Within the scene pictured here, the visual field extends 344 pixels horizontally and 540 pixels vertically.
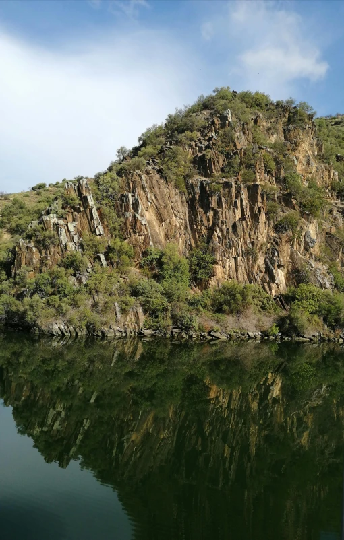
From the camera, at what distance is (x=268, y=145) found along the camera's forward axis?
57625 mm

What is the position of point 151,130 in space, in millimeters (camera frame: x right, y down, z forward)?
(-3698, -25159, 62312)

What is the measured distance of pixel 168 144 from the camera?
2253 inches

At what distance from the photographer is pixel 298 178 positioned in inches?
2104

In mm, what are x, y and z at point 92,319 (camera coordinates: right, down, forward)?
(-8567, 5314, 37156)

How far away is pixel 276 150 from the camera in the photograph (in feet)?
189

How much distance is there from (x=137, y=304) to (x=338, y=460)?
28.4 m

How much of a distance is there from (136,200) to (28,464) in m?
38.8

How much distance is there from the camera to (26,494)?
35.5 feet

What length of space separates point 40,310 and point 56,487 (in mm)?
26962

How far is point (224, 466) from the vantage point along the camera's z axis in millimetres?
13039

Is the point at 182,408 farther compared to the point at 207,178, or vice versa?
the point at 207,178

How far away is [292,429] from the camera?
16.8m

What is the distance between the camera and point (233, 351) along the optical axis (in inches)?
1351

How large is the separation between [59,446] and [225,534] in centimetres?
757

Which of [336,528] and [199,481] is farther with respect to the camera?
[199,481]

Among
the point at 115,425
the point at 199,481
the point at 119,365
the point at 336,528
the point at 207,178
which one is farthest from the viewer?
the point at 207,178

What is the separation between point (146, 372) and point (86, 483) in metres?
14.1

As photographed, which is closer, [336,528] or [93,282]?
[336,528]

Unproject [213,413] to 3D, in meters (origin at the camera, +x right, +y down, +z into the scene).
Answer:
(2.19, 7.56, 18.28)

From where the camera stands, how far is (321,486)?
12062mm

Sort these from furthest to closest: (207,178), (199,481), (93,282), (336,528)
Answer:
(207,178) → (93,282) → (199,481) → (336,528)

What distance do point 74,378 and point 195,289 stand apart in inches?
1024
